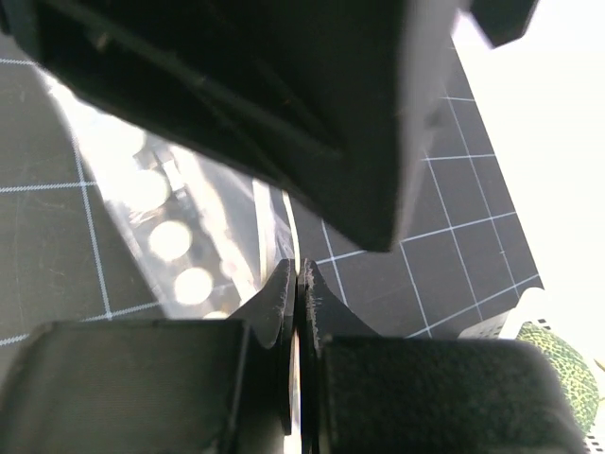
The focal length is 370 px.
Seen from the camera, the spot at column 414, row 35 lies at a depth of 4 cm.
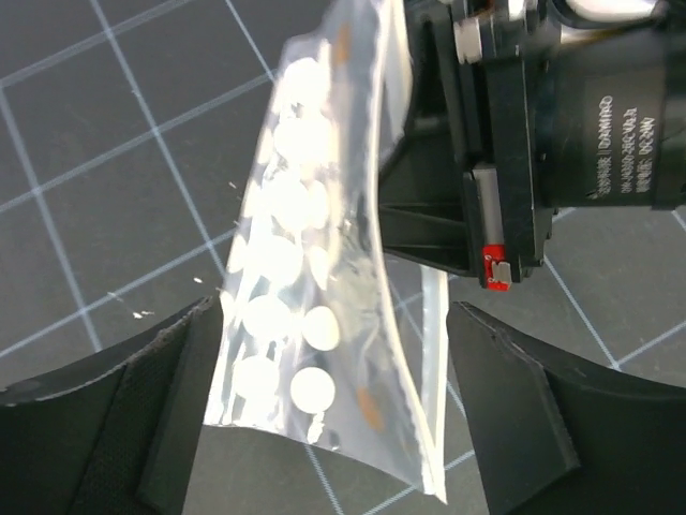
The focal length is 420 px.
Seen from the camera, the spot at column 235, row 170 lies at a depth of 33 cm.
